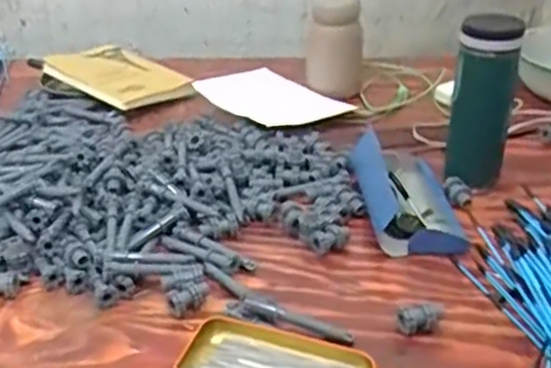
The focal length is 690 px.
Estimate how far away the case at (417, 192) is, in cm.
73.3
